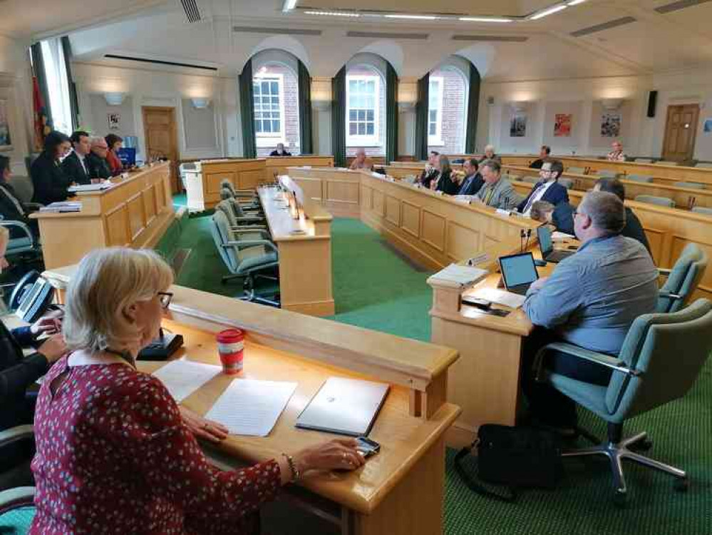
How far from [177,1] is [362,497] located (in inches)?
375

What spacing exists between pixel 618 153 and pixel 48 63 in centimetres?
1204

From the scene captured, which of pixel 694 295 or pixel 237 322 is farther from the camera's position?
pixel 694 295

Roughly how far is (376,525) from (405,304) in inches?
142

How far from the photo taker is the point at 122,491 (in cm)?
105

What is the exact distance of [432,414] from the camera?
1.53m

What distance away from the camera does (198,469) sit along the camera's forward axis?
1107mm

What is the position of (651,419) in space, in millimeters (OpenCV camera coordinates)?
(1700, 875, 2938)

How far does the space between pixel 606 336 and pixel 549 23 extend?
12520mm

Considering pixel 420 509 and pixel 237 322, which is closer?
pixel 420 509

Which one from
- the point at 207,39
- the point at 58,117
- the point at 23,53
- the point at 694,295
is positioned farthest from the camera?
the point at 207,39

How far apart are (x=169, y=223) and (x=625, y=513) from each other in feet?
24.4

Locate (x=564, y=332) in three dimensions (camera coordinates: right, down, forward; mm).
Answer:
(1014, 317, 2482)

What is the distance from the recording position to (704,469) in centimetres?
249

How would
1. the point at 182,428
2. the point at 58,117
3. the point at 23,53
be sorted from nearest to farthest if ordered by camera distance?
the point at 182,428 → the point at 23,53 → the point at 58,117

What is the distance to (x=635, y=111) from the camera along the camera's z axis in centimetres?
1391

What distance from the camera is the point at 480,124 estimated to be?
50.5 ft

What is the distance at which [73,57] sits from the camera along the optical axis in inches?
420

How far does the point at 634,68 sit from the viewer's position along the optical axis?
1366 cm

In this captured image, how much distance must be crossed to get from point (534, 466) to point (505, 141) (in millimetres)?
14348

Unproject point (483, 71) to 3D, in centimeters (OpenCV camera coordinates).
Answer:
(369, -566, 1479)

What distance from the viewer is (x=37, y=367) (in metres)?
1.77

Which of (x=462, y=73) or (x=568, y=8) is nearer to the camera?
(x=568, y=8)
